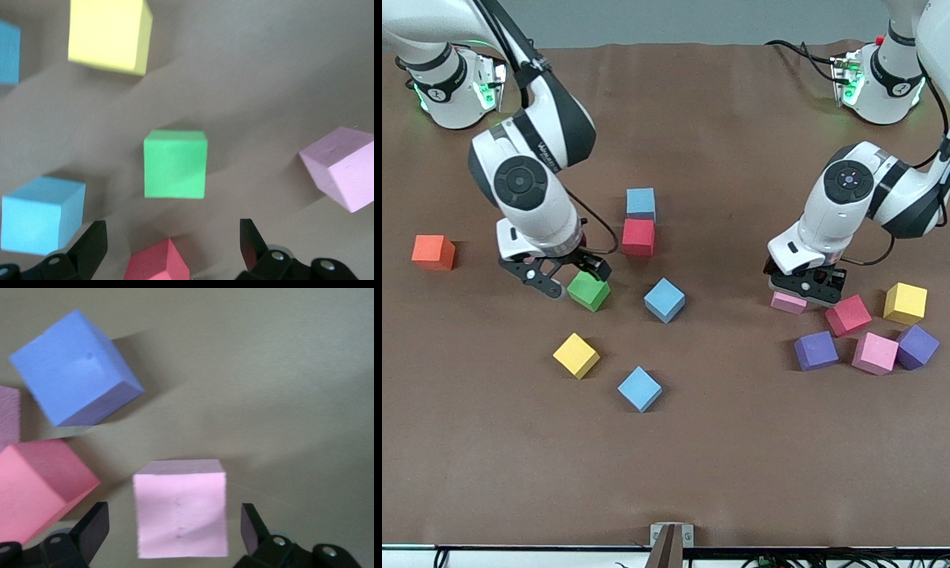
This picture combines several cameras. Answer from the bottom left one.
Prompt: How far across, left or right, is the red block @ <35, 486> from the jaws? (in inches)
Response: 3.9 inches left

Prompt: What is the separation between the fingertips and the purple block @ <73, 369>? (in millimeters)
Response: 126 millimeters

